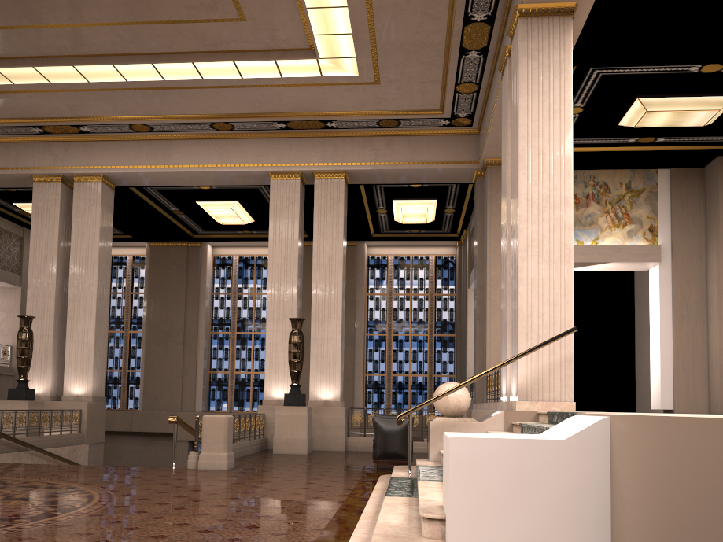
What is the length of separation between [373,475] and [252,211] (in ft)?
39.3

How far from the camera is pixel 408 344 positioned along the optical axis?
2276 centimetres

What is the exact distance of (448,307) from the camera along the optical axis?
2290 cm

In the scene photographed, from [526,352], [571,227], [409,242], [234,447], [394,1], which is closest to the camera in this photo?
[526,352]

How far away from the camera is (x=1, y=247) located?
20.6 meters

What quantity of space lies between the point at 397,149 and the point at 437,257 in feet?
25.1

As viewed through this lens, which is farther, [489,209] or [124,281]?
[124,281]

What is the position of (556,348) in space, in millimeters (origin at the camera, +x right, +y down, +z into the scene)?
(2494, 987, 8861)

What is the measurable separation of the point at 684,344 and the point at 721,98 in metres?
5.17

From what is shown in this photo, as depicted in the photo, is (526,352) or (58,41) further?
(58,41)

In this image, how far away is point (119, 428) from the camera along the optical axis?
72.2 feet

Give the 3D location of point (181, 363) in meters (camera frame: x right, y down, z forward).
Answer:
(-5.94, 3.02, 22.54)

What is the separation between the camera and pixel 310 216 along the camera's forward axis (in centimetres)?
2006

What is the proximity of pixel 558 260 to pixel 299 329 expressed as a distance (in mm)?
6645

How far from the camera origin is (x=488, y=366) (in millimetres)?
14518

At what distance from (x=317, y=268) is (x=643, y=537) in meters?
12.9

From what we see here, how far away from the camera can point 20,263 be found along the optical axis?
70.6ft

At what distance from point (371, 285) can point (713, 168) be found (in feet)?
36.2

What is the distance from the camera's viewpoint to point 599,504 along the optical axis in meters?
3.91

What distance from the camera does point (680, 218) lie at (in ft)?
51.0

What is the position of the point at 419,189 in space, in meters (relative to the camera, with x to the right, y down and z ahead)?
(1.47, -2.05, 17.98)

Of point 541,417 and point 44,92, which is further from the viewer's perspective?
point 44,92

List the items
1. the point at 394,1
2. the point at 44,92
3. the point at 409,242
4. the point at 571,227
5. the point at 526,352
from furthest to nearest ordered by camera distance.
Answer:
the point at 409,242 > the point at 44,92 > the point at 394,1 > the point at 571,227 > the point at 526,352
